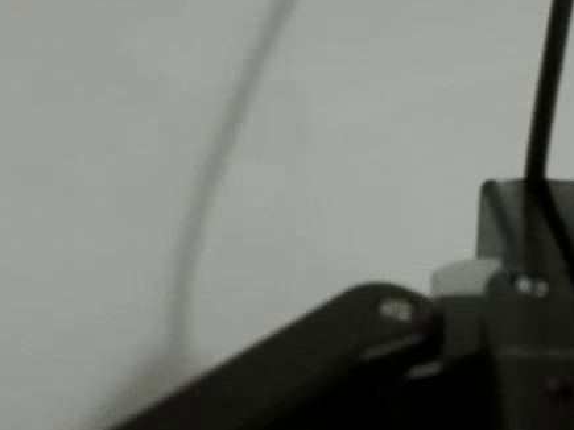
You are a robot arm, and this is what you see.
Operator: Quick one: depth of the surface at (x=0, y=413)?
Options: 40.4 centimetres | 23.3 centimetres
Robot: 23.3 centimetres
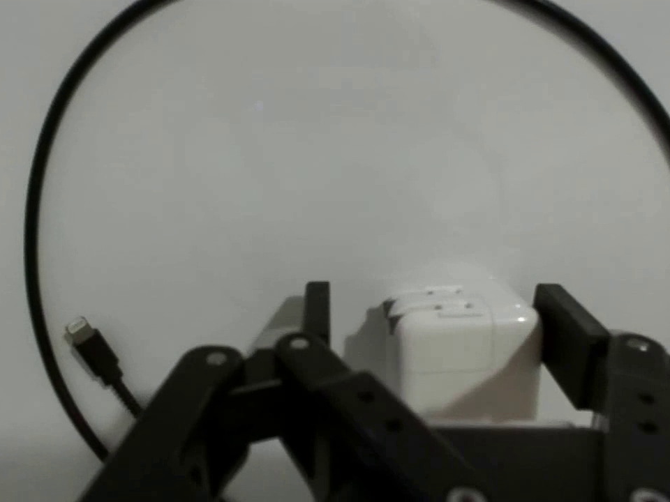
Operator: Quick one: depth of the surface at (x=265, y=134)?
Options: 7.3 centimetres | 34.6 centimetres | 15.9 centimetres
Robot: 15.9 centimetres
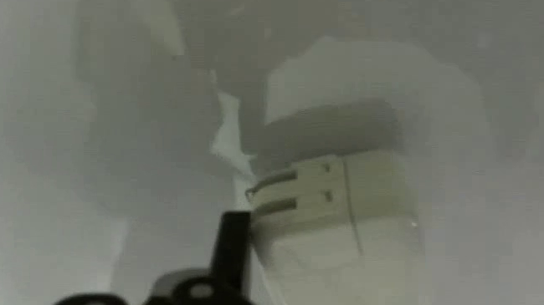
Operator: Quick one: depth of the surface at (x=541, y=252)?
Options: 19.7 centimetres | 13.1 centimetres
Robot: 19.7 centimetres
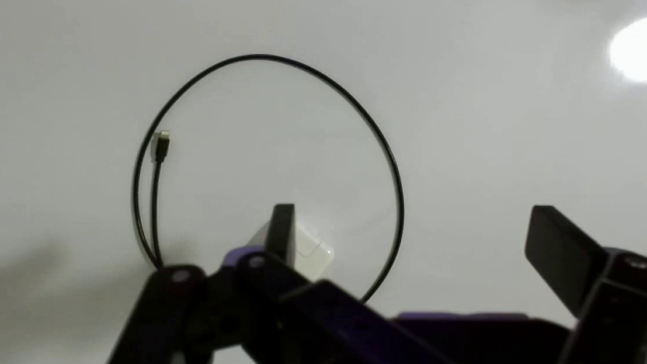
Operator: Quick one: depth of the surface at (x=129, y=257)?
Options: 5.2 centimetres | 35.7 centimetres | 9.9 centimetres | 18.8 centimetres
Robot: 35.7 centimetres
